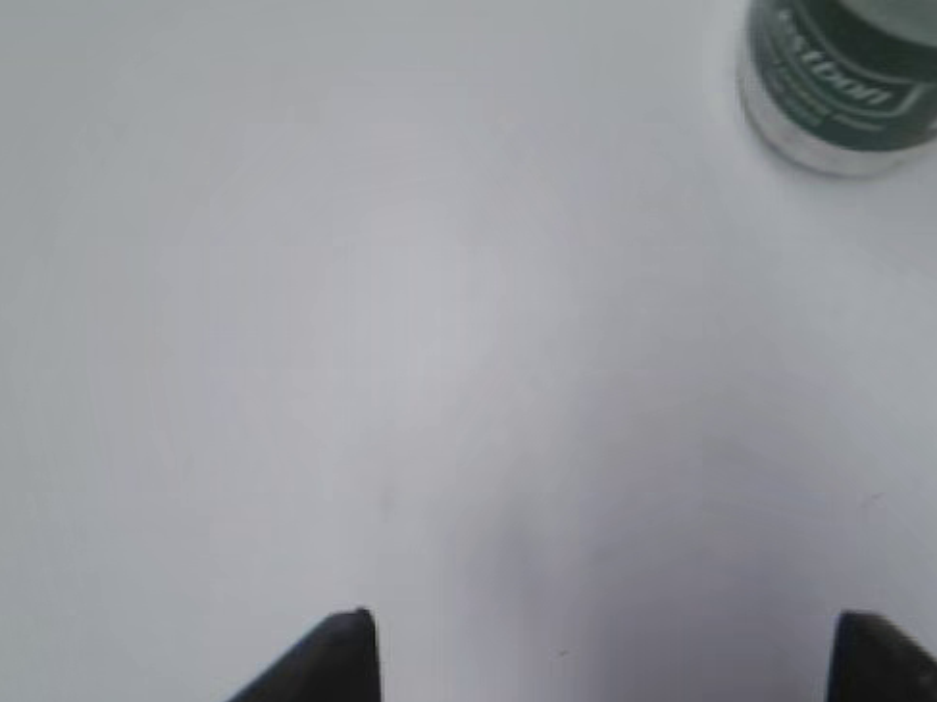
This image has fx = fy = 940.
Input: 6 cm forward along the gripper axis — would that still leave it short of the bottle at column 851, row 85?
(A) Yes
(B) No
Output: (A)
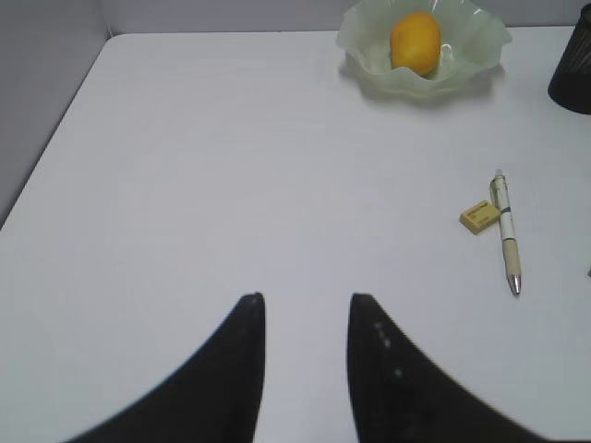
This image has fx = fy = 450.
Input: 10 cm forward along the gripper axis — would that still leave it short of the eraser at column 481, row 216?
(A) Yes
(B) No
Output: (A)
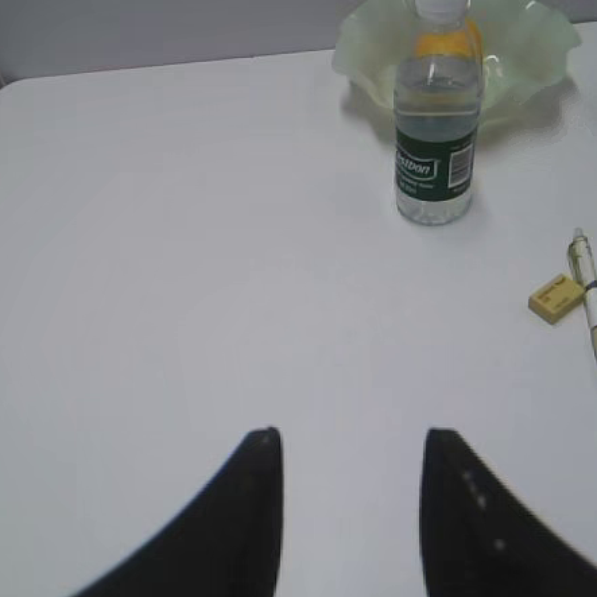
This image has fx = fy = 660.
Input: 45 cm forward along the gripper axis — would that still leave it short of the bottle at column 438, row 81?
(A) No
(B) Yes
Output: (A)
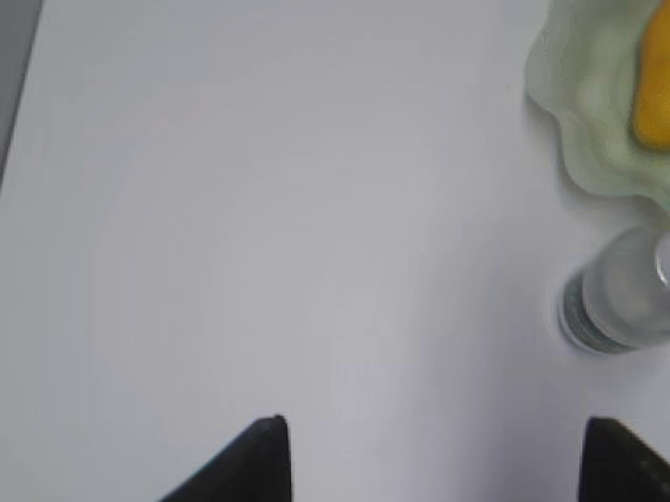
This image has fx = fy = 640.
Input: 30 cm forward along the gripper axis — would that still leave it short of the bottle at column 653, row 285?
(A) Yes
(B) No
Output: (B)
